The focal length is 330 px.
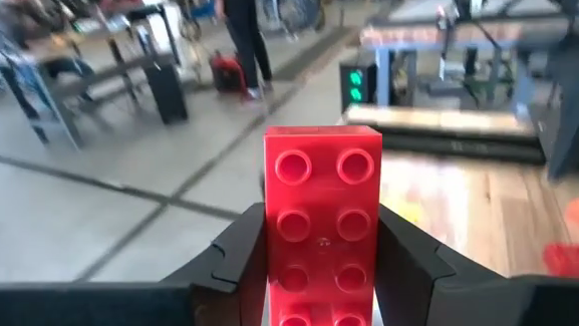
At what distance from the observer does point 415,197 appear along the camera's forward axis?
0.450m

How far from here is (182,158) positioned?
8.069ft

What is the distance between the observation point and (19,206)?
2.182m

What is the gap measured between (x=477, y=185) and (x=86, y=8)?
3.810 m

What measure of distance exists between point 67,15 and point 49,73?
628mm

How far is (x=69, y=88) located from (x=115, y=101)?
1.060 metres

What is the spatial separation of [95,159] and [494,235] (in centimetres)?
288.7

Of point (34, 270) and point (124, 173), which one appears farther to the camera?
point (124, 173)

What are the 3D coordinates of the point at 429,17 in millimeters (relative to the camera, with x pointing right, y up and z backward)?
(631, 654, -1455)

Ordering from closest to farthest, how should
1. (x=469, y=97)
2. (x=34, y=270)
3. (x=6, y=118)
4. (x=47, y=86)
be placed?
1. (x=34, y=270)
2. (x=469, y=97)
3. (x=47, y=86)
4. (x=6, y=118)

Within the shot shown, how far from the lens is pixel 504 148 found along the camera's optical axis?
49.9 centimetres

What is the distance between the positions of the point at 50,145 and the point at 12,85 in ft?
2.054

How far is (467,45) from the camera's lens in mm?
1280

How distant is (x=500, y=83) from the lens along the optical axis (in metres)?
2.470

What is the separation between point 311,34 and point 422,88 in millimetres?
3416

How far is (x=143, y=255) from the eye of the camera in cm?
164.0

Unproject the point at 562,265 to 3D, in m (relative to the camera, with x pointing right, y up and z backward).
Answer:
(0.268, -0.101, -0.316)

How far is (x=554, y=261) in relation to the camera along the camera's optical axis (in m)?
0.325

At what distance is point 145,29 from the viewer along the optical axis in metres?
3.370

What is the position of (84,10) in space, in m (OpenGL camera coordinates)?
(-1.984, 1.478, -3.117)

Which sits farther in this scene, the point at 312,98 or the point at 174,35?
the point at 174,35

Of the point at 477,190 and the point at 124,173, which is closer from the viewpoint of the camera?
the point at 477,190

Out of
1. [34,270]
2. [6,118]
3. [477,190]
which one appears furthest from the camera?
[6,118]
